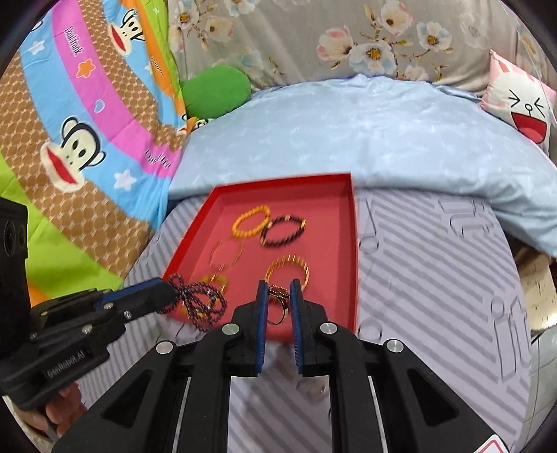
Prompt: Is the point at 232,173 further back in the scene than the point at 362,300?
Response: yes

Prompt: Is the point at 358,173 in front of the point at 312,389, as seen from the camera?
Response: no

Prompt: What's the z-distance of the point at 326,241 from the camera, in inches? Roughly is fine.
Response: 11

Prompt: How far is the point at 417,148 from me, looking through this camera, in inches? Roughly is fine.
Response: 13

Prompt: Is the point at 320,226 in excess of 5.3 in from the lens?
Response: yes

